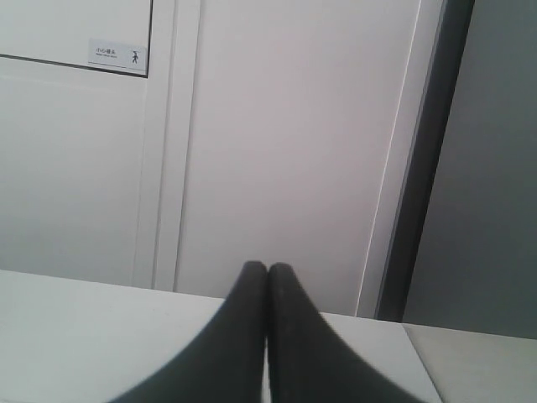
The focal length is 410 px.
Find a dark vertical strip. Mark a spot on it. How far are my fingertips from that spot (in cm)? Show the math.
Where the fingertips would meet: pixel (265, 292), depth ≈ 12.0 cm
Dark vertical strip: pixel (428, 159), depth ≈ 90.2 cm
Ahead = object depth − fingertip depth = 90.2 − 12.0 = 78.2 cm
Right of the fingertips ≈ 35.0 cm
Down from the fingertips ≈ -8.3 cm
Total distance = √(ahead² + right² + down²) = √(78.2² + 35.0² + (-8.3)²) = 86.1 cm
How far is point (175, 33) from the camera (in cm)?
97.2
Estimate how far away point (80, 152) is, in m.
1.067
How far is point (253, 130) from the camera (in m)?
0.997
